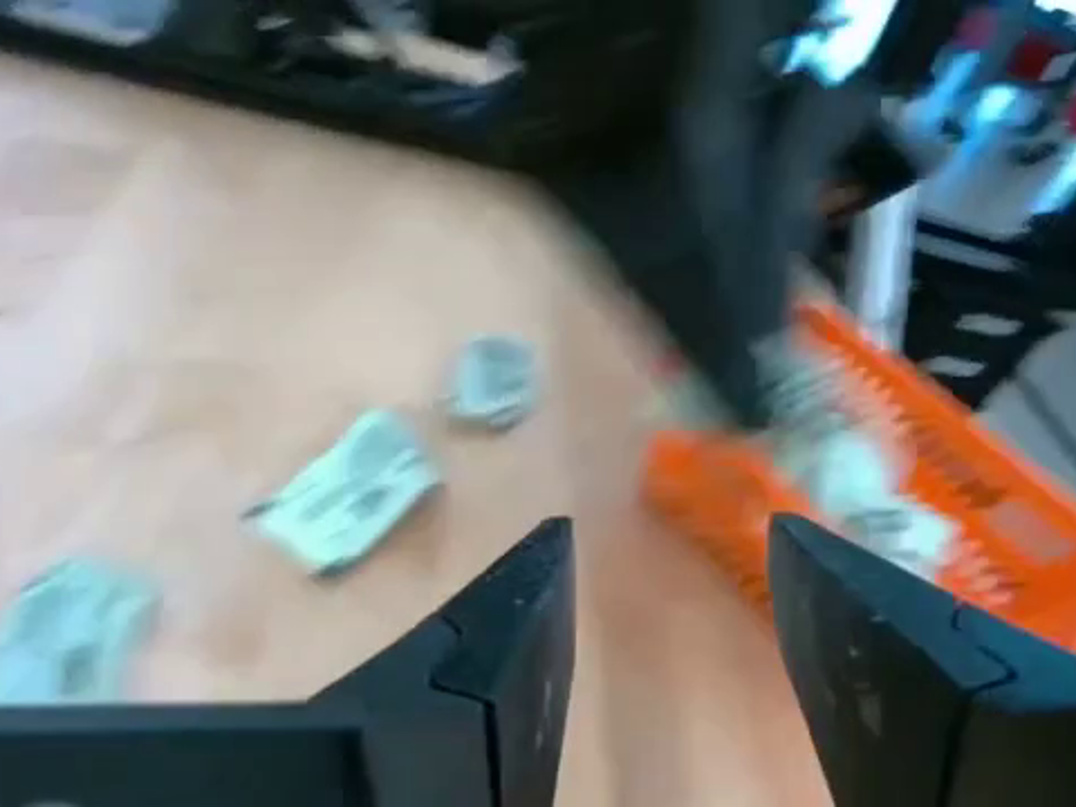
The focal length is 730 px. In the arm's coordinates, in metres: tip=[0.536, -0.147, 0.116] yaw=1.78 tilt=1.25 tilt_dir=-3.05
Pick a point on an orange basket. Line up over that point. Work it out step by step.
Orange basket: at (1045, 568)
Spot straight below the gripper: below the image
Gap right in the image ~ 0.185 m
Gap up in the image ~ 0.094 m
Image right, in the arm's axes = (cos(yaw), sin(yaw)) = (cos(1.78), sin(1.78)) = (-0.208, 0.978)
Image up, in the arm's axes = (-sin(yaw), cos(yaw)) = (-0.978, -0.208)
Move = gap right * image right + gap up * image up = 0.185 * (-0.208, 0.978) + 0.094 * (-0.978, -0.208) = (-0.130, 0.161) m
Goal = tip + move = (0.536, -0.147) + (-0.130, 0.161) = (0.406, 0.014) m
Distance to move = sqrt((-0.130)**2 + 0.161**2) = 0.207 m
Lined up before the move (within 0.02 m)? 0.207 >= 0.02, so no
